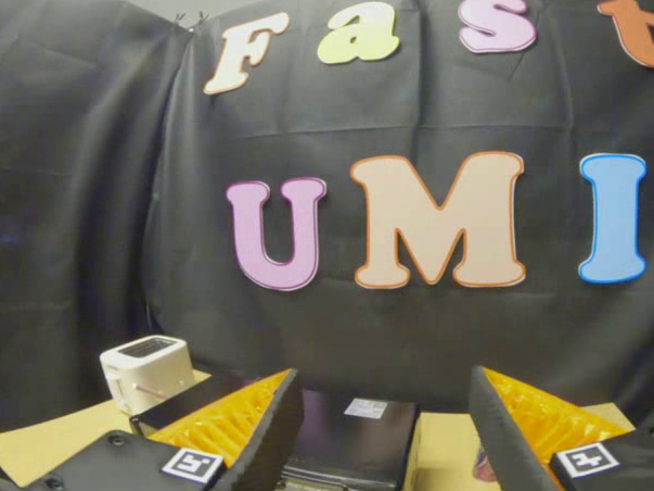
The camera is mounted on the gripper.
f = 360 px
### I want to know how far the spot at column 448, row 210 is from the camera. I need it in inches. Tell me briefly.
From the viewpoint of this photo, the spot at column 448, row 210 is 25.6 inches away.

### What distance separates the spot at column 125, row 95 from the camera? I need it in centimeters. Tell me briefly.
The distance from the camera to the spot at column 125, row 95 is 89.1 centimeters.

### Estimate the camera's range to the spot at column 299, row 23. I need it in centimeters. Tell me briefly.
Measured from the camera, the spot at column 299, row 23 is 81.1 centimeters away.

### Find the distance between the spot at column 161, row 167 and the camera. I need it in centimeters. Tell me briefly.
Measured from the camera, the spot at column 161, row 167 is 102.7 centimeters away.

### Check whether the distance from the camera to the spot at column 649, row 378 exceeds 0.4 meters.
yes

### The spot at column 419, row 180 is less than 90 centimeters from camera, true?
yes

